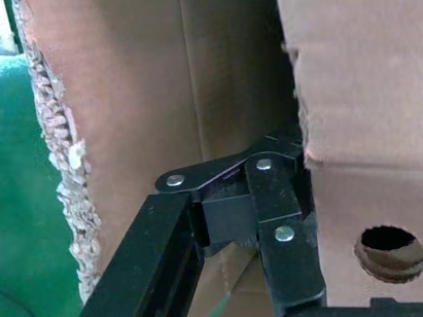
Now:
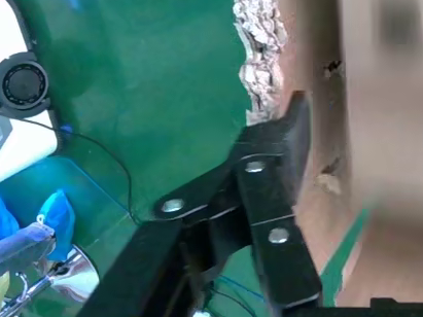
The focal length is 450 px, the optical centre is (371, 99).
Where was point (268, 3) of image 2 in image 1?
[86, 204]
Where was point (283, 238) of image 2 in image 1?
on the gripper
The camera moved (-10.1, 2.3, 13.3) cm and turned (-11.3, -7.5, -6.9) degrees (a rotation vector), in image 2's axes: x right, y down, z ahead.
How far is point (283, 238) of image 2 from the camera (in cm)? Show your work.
In image 1: it moves with the camera, so can't triangulate
Estimated depth ≈ 9.6 cm
